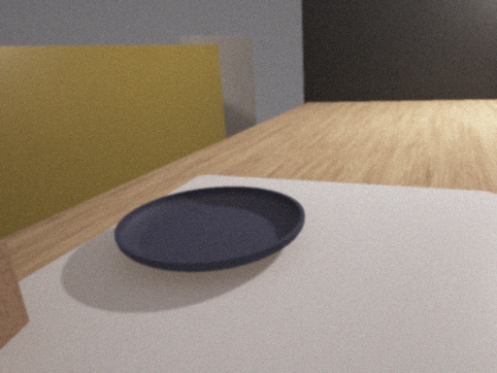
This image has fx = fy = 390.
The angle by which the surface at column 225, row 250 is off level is 0 deg.
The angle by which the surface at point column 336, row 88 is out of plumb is 0 deg.
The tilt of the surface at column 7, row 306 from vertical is 0 deg.
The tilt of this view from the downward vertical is 72 deg.
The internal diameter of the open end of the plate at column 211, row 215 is 0.156 m.
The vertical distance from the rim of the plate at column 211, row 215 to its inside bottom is 0.014 m.
